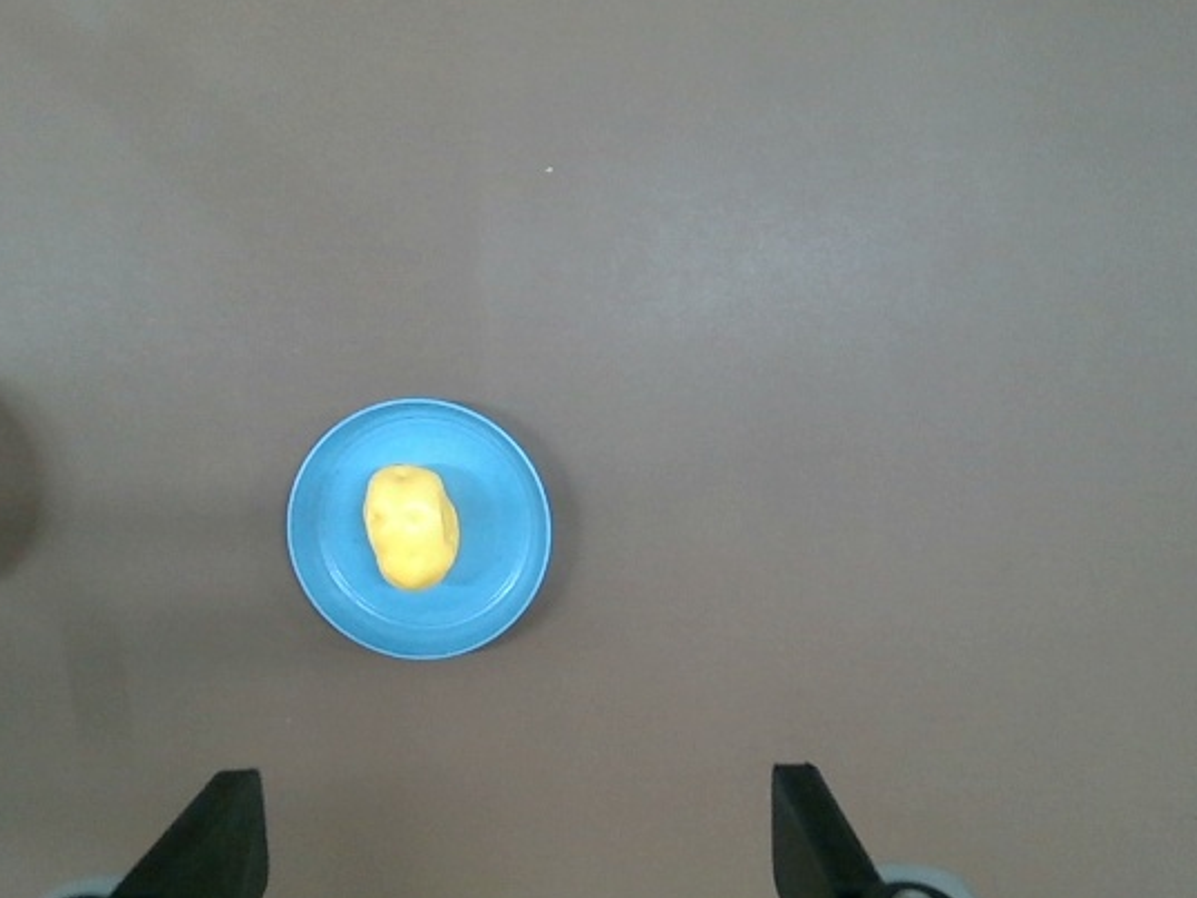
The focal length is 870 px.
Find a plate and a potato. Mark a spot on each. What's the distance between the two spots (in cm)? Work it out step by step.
Plate: at (493, 576), depth ≈ 65.4 cm
Potato: at (409, 526), depth ≈ 60.6 cm
Gap in the image plane ≈ 6.8 cm
Depth gap = 65.4 − 60.6 = 4.8 cm
Distance = √(gap in the image plane² + depth gap²) = √(6.8² + 4.8²) = 8.3 cm
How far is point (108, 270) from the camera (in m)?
0.645
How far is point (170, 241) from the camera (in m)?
0.641
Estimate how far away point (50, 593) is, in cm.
67.6
